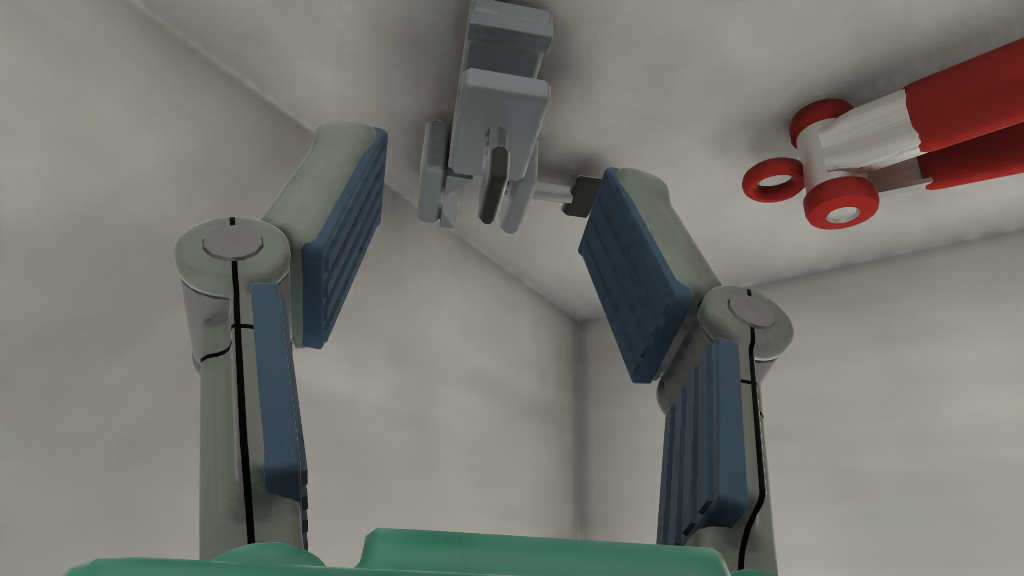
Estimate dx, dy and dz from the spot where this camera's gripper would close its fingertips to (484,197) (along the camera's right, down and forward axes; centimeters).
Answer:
(-0.1, -0.4, -0.2)

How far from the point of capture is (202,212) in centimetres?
14.0

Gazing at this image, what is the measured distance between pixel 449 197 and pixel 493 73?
0.206 ft

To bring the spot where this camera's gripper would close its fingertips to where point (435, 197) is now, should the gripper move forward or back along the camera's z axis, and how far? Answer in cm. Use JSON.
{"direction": "forward", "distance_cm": 4.3}

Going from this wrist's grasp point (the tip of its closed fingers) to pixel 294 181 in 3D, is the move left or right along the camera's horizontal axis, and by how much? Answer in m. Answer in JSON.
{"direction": "left", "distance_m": 0.032}

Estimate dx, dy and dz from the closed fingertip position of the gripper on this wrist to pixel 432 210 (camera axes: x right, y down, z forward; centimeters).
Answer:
(-1.8, -0.8, 4.9)

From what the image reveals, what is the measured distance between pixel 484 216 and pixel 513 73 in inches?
1.54

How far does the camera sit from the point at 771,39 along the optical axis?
0.14 metres

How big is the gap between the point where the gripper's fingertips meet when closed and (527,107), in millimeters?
24

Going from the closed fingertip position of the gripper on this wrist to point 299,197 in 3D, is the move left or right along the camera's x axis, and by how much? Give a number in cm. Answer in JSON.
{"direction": "left", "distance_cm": 3.0}

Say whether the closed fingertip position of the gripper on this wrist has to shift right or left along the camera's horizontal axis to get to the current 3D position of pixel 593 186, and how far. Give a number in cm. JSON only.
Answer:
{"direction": "right", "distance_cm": 2.7}

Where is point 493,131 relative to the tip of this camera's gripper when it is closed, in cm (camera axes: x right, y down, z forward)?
(0.0, -1.9, 0.4)

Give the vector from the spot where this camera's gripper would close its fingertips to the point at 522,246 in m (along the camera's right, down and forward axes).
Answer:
(0.008, -0.001, 0.101)

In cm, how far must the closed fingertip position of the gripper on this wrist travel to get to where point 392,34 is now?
5.3

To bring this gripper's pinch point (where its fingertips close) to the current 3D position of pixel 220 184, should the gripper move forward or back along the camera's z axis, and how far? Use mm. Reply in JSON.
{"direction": "forward", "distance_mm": 20}

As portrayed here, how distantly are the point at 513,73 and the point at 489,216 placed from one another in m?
0.04

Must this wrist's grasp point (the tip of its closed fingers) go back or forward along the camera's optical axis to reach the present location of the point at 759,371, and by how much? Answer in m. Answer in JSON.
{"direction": "back", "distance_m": 0.028}

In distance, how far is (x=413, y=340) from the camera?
0.623 feet

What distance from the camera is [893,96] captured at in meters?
0.14

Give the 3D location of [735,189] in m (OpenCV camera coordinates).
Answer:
(0.069, -0.030, 0.190)
